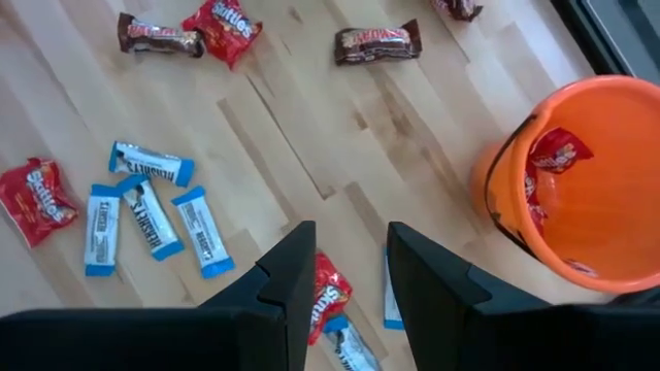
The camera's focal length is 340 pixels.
Horizontal position check: is the red packet seen at (329, 294) right or left of the orange bucket seen at (578, 176) in the image?
Answer:
Left
On screen, must the orange bucket seen at (578, 176) move down or up to reach the red packet seen at (329, 294)?
Answer:
Down
Looking at this image, if the gripper moves 11 cm forward, will the fingertips stop short of the red packet seen at (329, 294)? Write 1 for yes and 0 for no.
Answer:
1
Would the fingertips end up short of the orange bucket seen at (578, 176) if the gripper moved forward exactly 10 cm? Write 1 for yes and 0 for no.
Answer:
1
